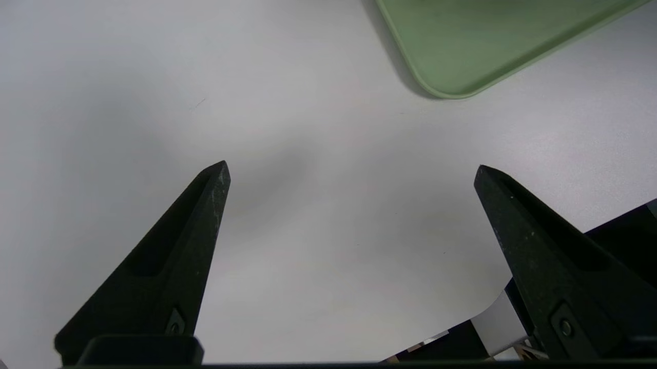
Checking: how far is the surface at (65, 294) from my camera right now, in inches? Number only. 11.0
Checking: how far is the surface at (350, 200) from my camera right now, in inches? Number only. 10.3
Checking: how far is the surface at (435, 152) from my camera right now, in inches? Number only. 10.0
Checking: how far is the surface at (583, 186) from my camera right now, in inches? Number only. 10.0
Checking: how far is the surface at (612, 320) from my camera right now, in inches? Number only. 2.5
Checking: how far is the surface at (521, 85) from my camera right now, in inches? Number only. 9.6
